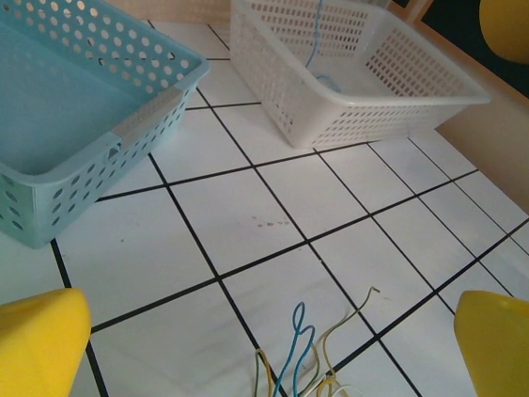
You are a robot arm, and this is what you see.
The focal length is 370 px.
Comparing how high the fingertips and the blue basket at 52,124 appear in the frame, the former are lower.
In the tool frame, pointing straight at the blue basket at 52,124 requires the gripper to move down.
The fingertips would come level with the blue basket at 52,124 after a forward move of 0.247 m.
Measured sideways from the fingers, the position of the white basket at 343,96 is 0.070 m right.
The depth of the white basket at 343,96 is 0.353 m.
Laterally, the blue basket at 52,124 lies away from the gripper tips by 0.195 m left.
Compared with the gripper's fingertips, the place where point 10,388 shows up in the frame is lower.
